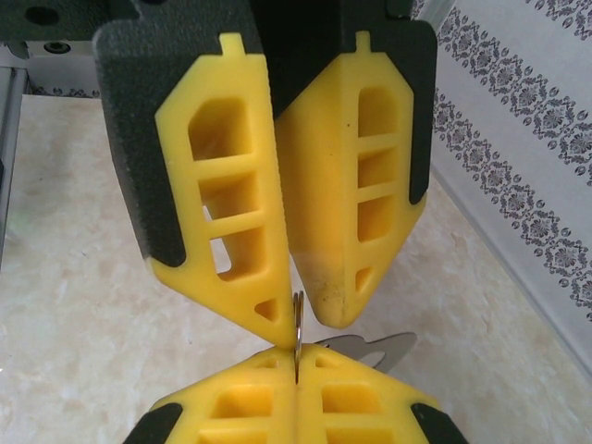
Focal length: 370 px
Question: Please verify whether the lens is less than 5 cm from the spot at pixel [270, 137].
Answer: no

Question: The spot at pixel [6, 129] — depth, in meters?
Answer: Close to 0.493 m.

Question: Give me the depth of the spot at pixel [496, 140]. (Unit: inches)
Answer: Roughly 26.2 in from the viewpoint.

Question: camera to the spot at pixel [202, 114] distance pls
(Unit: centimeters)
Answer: Somewhere near 6.3 cm.

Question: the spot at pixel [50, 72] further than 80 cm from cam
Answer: no

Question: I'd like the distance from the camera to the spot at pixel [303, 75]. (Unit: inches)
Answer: 3.3 in.

